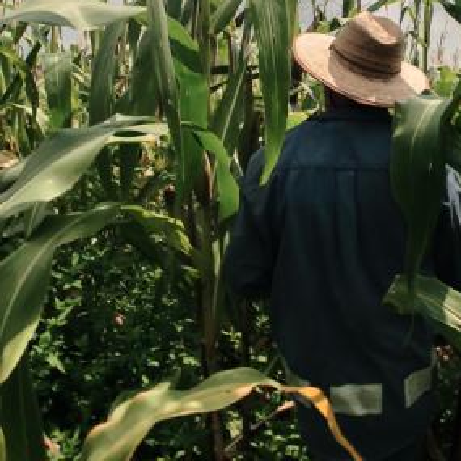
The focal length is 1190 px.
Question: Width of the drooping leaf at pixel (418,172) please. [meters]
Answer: 0.1

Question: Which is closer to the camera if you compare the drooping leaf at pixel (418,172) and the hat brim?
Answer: drooping leaf

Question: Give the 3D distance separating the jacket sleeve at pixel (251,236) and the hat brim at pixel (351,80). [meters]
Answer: 0.5

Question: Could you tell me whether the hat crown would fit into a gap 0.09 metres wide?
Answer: No

